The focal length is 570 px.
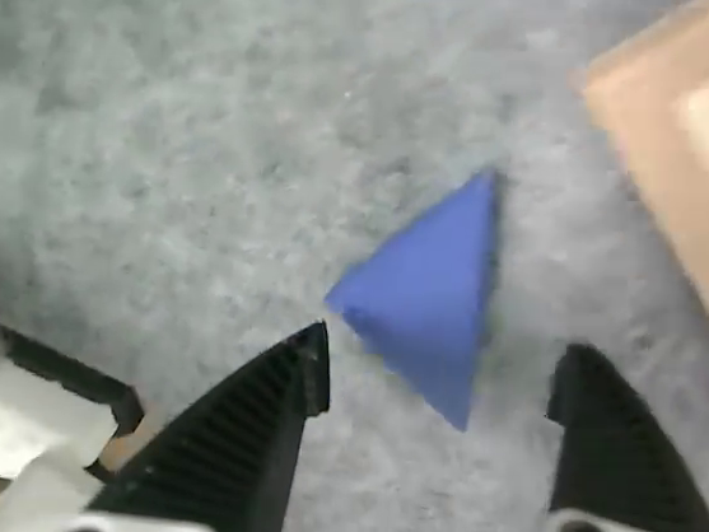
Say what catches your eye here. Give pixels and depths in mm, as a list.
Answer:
- blue triangle (433, 297): 121 mm
- tray (668, 138): 92 mm

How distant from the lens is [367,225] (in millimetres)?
124

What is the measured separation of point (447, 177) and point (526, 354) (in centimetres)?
5.0

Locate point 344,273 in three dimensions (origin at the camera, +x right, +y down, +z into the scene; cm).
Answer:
(-0.2, 0.2, 13.2)

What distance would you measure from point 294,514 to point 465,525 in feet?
0.182

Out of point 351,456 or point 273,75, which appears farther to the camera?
point 351,456

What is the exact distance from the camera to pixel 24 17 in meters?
0.112

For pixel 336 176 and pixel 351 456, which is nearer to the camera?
pixel 336 176

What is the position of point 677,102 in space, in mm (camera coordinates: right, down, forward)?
(51, -26, 89)

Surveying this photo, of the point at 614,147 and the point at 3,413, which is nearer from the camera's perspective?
the point at 614,147

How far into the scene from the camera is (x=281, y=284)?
0.138 meters

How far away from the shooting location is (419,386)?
13.6 centimetres

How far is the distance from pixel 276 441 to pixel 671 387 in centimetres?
9.4

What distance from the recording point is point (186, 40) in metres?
0.108

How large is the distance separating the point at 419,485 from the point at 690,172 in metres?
0.117

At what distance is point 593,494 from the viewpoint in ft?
0.268

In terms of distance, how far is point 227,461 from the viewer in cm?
9.0

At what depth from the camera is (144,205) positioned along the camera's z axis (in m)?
0.132
